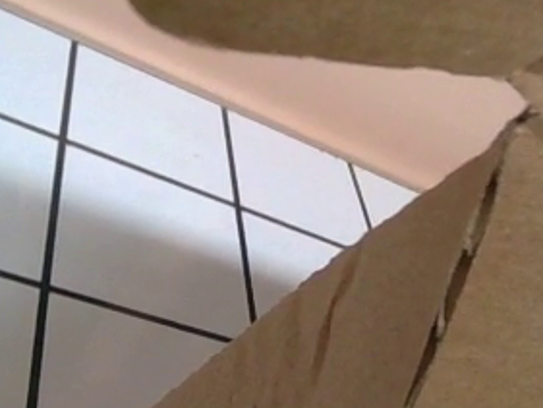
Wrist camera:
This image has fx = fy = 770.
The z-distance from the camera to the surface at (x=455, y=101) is 56.5 centimetres.
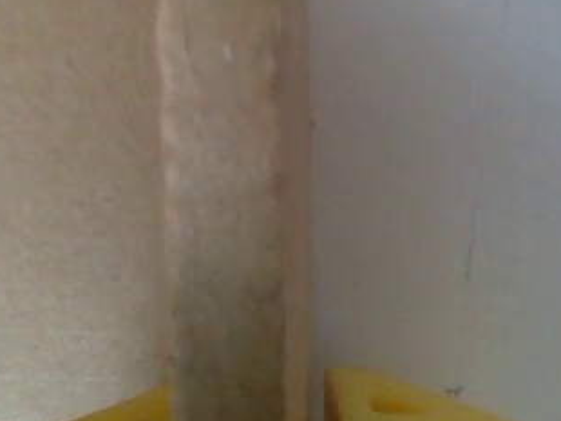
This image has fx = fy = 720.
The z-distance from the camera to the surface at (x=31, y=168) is 10.2 centimetres.
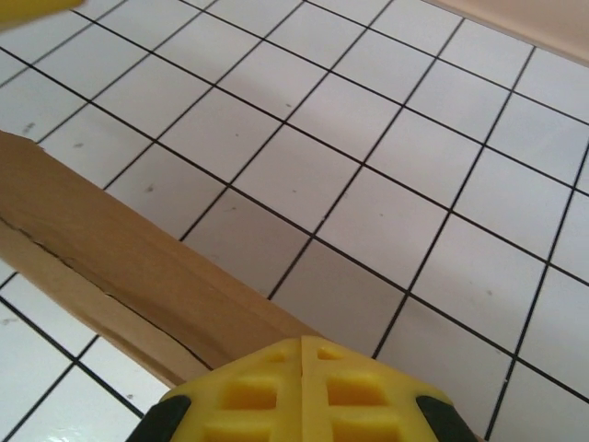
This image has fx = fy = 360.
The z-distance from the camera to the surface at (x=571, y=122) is 41.8 centimetres.
